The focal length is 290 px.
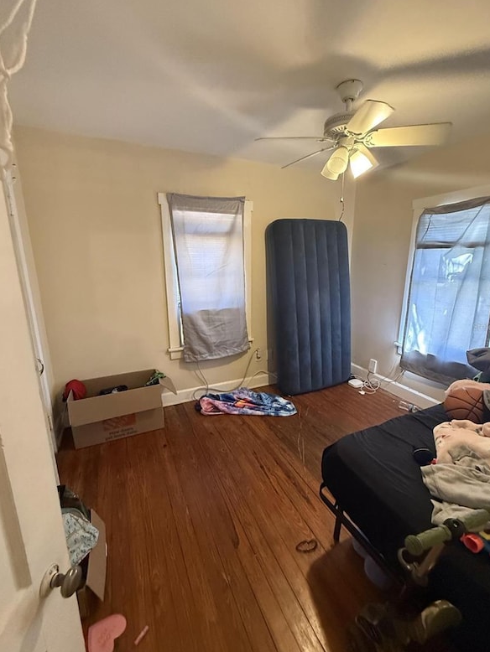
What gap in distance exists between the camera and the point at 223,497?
180 centimetres

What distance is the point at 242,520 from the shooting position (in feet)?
5.37

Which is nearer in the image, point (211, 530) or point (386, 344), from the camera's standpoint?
point (211, 530)

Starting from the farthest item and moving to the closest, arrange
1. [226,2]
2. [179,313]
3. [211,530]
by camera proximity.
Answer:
[179,313]
[211,530]
[226,2]

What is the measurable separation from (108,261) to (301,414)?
2214 millimetres

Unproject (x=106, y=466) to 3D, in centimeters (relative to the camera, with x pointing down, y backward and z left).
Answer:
(101, -207, 100)

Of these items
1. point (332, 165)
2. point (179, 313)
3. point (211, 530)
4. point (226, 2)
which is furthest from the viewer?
point (179, 313)

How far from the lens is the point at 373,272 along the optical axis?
10.7 ft

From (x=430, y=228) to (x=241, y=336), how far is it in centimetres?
204

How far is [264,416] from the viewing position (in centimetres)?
271

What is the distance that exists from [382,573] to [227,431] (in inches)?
57.0

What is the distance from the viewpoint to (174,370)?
2.91 meters

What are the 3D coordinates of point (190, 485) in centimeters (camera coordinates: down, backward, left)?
(105, -189, 36)

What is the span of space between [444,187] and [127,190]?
2.75m

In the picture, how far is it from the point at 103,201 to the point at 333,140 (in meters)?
1.84

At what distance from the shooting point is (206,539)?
1.53 m

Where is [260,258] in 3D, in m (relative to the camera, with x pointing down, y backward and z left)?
(-0.72, -3.09, -0.17)

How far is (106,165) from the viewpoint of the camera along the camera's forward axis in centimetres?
236

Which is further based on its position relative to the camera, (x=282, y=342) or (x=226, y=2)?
(x=282, y=342)

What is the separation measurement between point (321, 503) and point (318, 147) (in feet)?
8.94

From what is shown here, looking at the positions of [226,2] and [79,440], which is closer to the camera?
[226,2]

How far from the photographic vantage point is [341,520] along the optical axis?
1372 mm

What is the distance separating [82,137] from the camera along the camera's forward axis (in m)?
2.27
